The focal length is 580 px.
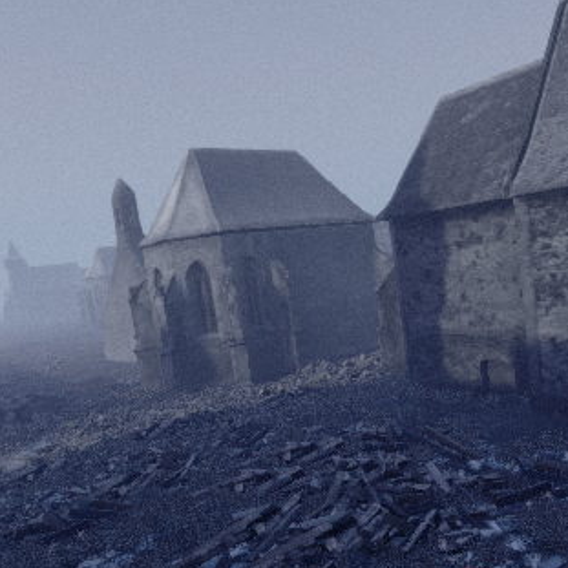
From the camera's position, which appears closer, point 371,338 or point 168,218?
point 168,218

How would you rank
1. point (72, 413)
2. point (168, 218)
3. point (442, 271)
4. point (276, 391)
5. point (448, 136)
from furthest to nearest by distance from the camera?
point (168, 218) → point (72, 413) → point (276, 391) → point (448, 136) → point (442, 271)

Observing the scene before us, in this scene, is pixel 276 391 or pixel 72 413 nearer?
pixel 276 391

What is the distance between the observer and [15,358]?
6037 cm

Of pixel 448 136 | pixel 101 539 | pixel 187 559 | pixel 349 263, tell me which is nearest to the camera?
pixel 187 559

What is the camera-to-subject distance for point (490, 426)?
1723 centimetres

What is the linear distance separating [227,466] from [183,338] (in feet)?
42.8

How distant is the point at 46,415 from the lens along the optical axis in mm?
26815

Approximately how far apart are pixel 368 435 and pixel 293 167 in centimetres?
2104

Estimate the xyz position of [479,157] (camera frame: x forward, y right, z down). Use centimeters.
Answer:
(2031, 694, -440)

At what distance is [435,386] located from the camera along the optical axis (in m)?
22.2

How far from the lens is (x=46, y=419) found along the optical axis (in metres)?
26.6

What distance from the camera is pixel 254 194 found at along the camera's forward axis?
31.5 metres

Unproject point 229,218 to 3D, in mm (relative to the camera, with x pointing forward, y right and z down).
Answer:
(29536, -2554, -3139)

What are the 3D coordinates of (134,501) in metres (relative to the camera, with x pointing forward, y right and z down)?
(15.00, -3.75, 5.57)

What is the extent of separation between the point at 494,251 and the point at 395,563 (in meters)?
12.3

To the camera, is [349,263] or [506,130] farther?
[349,263]

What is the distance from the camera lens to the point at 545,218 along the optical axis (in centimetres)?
1691

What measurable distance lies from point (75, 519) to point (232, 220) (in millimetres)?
17705

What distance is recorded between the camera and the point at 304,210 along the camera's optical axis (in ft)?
106

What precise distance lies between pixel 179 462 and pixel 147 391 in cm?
1230

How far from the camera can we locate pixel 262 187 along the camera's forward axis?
1264 inches

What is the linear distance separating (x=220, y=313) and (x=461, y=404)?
43.0 feet
